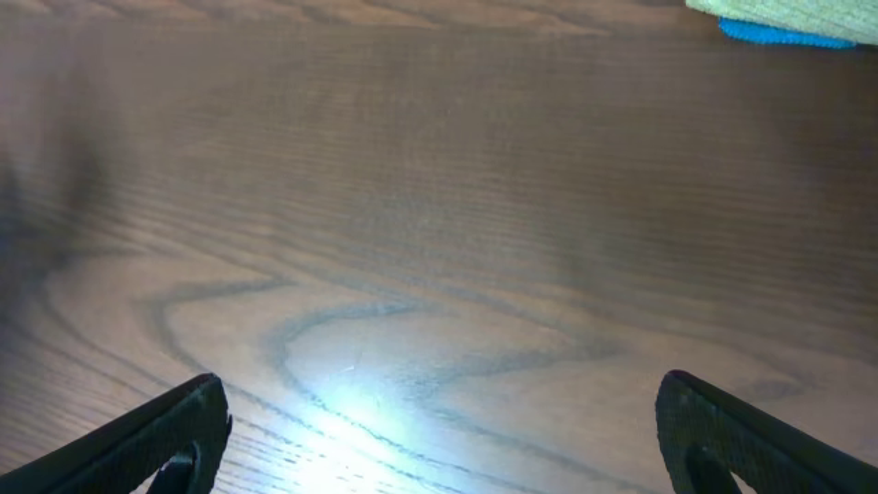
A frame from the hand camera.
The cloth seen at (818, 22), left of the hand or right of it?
The answer is right.

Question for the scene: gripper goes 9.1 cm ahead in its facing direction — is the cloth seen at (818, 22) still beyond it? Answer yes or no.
Yes.

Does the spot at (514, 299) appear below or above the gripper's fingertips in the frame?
The spot at (514, 299) appears above the gripper's fingertips in the frame.

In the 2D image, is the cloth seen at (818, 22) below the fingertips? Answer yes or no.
No.

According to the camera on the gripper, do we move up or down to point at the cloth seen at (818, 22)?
Up, as the camera sees it.

